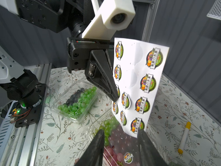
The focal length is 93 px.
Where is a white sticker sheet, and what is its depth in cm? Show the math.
Position in the image: (137, 80)
Edges: (122, 129), (142, 41)
Apparent size = √((142 − 122)² + (129 − 41)²) = 90 px
Actual size ≈ 11.5 cm
Depth = focal length × actual size ÷ apparent size = 93 × 11.5 ÷ 90 = 11.9 cm
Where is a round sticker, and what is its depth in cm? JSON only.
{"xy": [128, 157], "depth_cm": 23.2}
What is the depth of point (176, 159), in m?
0.318
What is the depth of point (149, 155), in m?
0.062
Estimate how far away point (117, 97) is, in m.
0.140
